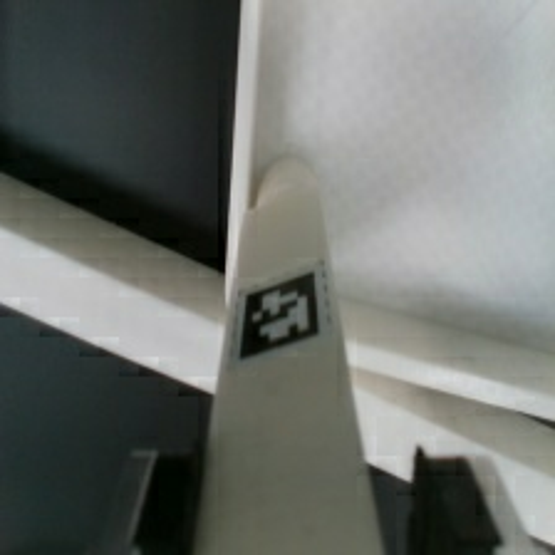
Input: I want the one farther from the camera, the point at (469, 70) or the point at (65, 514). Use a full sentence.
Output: Given the point at (469, 70) and the point at (65, 514), the farther one from the lens is the point at (65, 514).
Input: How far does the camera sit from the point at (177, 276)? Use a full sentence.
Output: The estimated depth of the point at (177, 276) from the camera is 180 mm.
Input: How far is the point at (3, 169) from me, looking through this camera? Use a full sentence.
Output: The distance between the lens and the point at (3, 169) is 187 mm.
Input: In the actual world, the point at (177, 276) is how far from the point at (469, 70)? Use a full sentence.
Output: distance from the point at (177, 276) to the point at (469, 70) is roughly 139 mm
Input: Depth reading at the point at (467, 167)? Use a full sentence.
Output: From the lens, the point at (467, 167) is about 179 mm away.
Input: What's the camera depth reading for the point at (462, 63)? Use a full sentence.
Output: Judging by eye, the point at (462, 63) is 170 mm from the camera.
